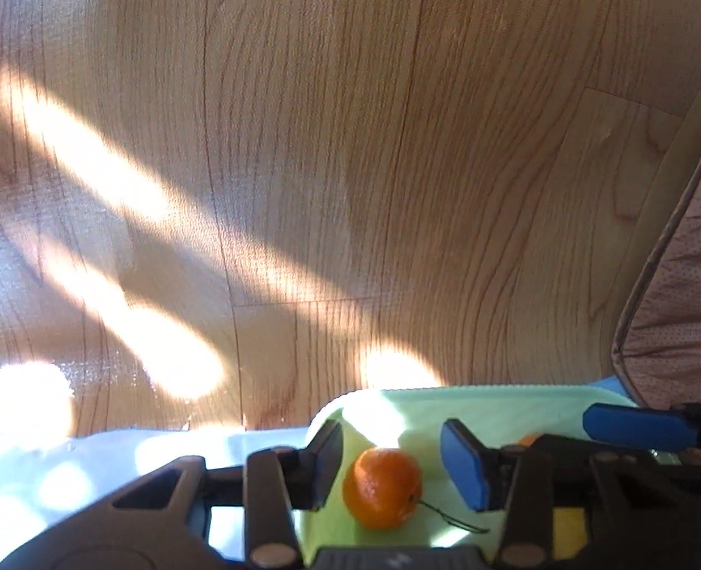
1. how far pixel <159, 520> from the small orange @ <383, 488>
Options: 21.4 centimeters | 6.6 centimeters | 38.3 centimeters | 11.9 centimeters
11.9 centimeters
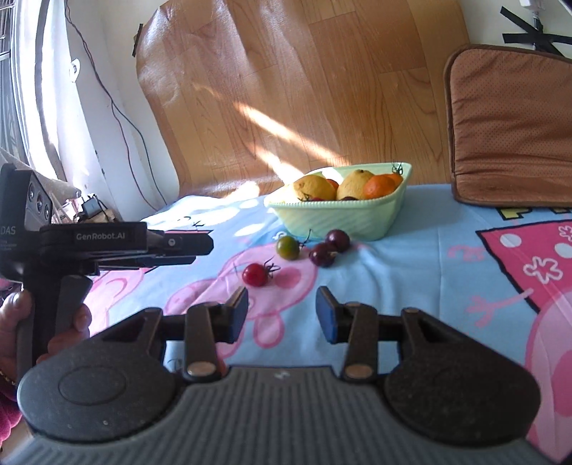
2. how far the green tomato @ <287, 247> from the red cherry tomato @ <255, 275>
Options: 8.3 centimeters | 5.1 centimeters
5.1 centimeters
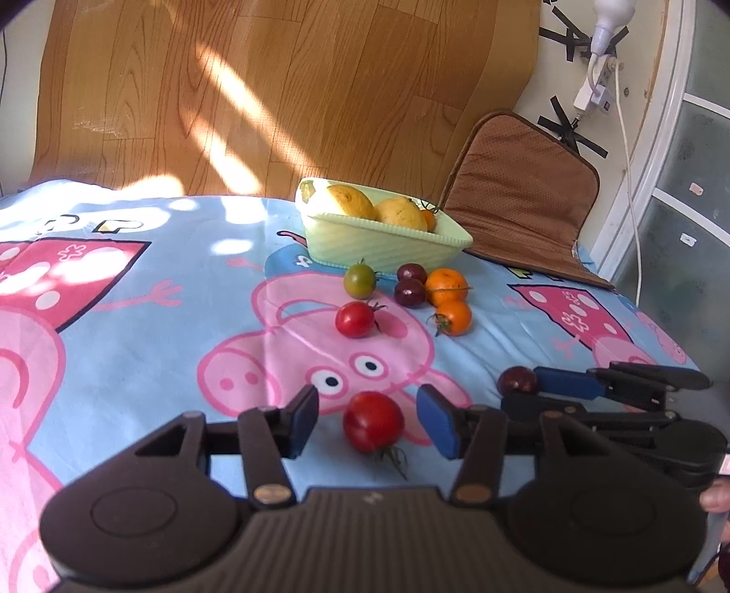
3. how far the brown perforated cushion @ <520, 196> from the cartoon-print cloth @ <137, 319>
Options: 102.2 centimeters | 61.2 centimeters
61.2 centimeters
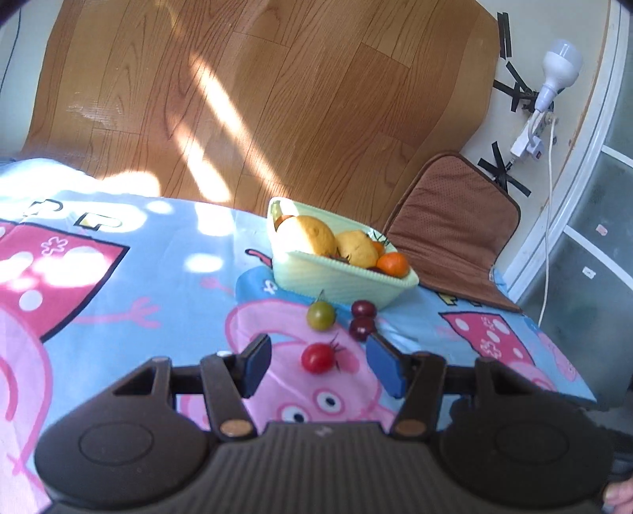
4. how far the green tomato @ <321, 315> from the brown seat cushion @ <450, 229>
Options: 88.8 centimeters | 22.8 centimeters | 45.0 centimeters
45.0 centimeters
